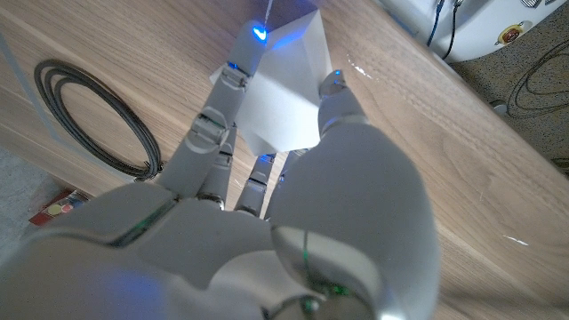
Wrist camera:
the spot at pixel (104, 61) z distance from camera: 235mm.
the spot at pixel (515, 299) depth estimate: 305mm.
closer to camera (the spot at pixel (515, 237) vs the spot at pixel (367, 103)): The spot at pixel (367, 103).
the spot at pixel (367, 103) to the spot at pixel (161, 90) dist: 232mm.
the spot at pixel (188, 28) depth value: 181mm.
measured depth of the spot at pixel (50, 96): 303mm.
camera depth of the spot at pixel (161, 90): 238mm.
